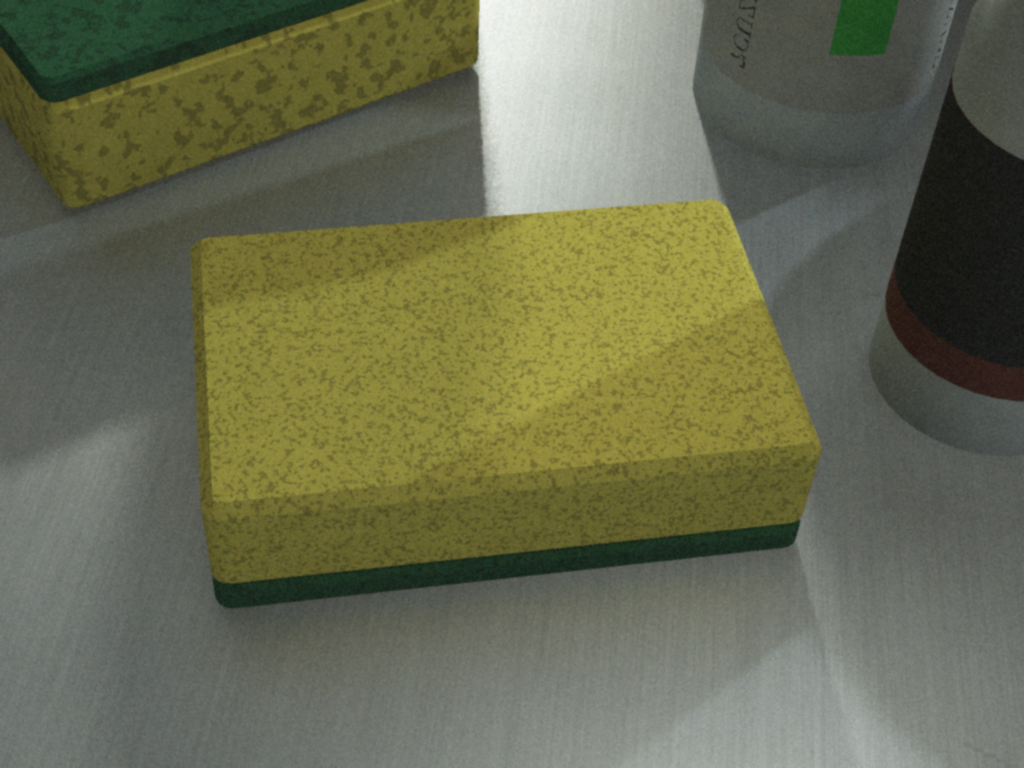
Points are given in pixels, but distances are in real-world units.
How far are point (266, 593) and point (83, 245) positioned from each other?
99mm

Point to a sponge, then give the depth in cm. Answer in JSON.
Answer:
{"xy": [488, 401], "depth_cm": 25.5}

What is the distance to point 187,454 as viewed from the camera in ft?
0.92

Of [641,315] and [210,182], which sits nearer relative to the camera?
[641,315]

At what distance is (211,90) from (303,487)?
0.11 metres

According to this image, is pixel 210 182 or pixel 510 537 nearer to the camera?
pixel 510 537

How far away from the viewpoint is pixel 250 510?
0.24 meters

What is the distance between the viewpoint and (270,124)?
33.5 centimetres

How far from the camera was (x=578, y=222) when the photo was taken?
287mm

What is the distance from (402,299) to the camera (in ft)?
0.89

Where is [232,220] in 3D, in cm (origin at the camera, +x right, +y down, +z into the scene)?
(-5.8, -3.4, 32.2)

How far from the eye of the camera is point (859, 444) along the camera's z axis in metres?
0.29

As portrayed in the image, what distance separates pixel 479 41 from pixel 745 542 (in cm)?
15.7

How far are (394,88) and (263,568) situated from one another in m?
0.14

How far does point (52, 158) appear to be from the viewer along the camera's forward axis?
0.31 meters

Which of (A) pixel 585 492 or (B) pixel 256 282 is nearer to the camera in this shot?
(A) pixel 585 492

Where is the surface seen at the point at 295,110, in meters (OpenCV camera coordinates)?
(-0.047, -0.059, 0.337)

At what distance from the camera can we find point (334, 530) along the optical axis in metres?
0.24
